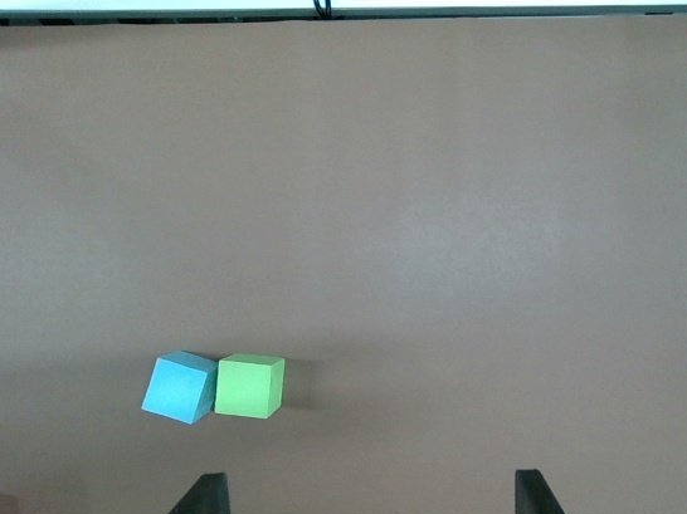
Q: To sit in the horizontal centre of the image, should the light blue cube @ (180, 393) move right or left?
(1) right (2) left
A: (1)
Q: With fingers that open to 12 centimetres, is the light blue cube @ (180, 393) too wide for the gripper to close around it?
(1) No (2) Yes
A: (1)
